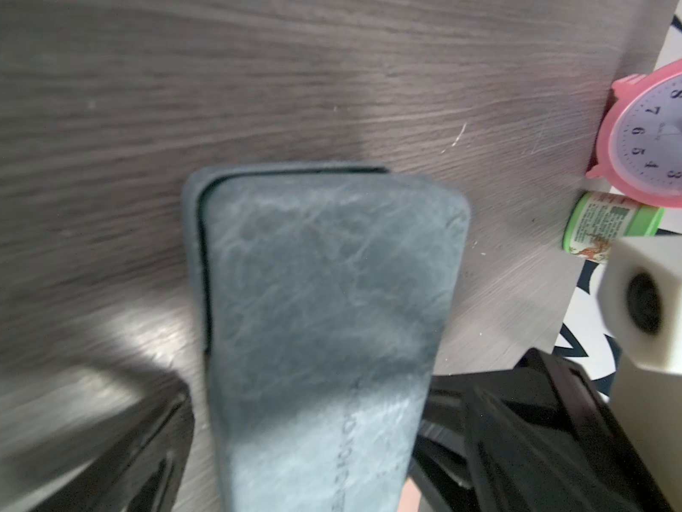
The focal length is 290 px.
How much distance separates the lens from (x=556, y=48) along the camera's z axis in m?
0.172

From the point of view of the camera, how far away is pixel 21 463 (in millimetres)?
68

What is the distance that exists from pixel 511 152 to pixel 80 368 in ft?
0.714

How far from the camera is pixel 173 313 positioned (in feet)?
0.263

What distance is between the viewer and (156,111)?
0.204 feet

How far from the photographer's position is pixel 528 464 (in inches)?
2.77

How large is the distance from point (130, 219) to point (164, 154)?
0.017 m

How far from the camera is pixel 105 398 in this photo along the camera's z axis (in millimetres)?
76

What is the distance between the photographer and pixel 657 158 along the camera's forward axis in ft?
0.829

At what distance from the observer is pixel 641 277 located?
0.096 meters

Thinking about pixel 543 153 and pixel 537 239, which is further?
pixel 537 239

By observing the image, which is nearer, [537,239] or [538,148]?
[538,148]

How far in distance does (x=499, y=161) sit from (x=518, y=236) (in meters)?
0.083

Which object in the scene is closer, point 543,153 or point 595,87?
point 543,153

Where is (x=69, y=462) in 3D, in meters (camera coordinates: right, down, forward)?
(-0.075, 0.053, 0.075)

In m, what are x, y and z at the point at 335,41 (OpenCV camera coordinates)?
(-0.002, -0.060, 0.084)
